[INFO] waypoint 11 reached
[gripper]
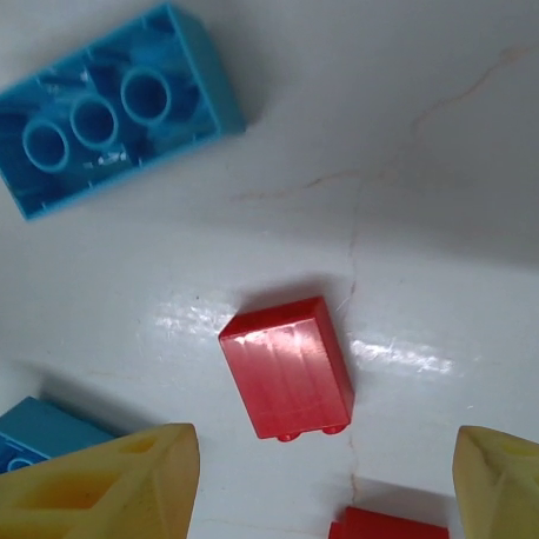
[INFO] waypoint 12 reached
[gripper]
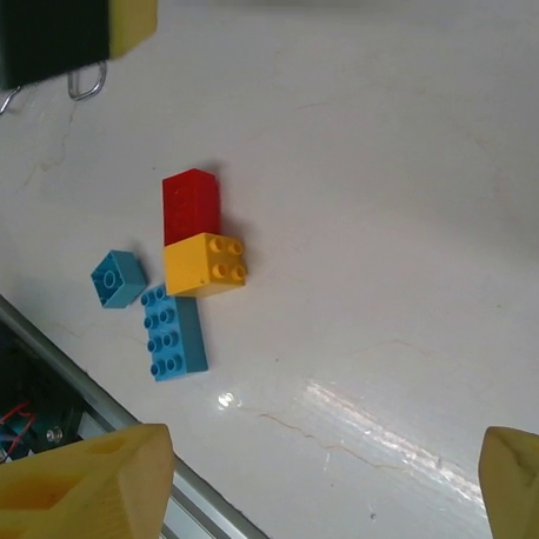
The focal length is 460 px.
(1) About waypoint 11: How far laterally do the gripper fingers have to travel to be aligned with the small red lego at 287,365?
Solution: left by 1.2 centimeters
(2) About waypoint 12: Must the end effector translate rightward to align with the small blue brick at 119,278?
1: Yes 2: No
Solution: 2
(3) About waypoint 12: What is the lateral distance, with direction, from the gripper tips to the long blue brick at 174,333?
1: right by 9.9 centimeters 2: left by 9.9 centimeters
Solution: 2
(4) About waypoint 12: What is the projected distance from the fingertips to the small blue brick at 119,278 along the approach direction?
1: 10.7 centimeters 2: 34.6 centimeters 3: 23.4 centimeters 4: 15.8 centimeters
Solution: 3
